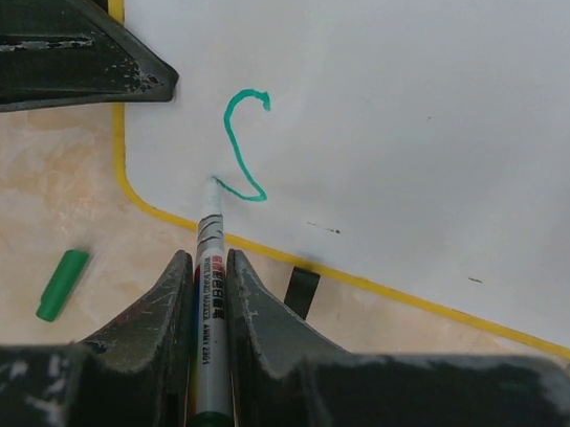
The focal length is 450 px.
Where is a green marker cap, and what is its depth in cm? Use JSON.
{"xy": [75, 257], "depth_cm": 25.7}
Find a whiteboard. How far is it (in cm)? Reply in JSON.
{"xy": [455, 150], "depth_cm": 16.7}
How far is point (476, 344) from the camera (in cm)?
23.6
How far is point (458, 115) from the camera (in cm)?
15.9
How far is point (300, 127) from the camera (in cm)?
18.3
